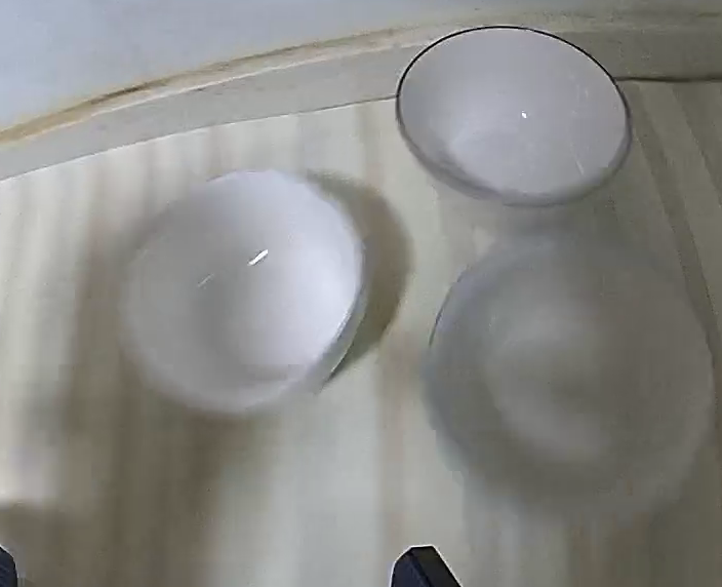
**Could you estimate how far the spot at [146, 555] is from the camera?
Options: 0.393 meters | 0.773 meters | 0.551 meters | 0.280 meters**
0.280 meters

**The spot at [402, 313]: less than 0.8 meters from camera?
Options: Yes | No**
Yes

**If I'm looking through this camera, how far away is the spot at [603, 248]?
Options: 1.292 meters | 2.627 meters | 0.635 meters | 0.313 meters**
0.313 meters

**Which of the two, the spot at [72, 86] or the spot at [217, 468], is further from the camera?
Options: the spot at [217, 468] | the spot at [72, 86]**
the spot at [72, 86]

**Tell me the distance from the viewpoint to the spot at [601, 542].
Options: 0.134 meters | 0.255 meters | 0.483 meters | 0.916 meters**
0.255 meters

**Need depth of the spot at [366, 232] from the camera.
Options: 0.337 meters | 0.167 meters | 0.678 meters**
0.337 meters

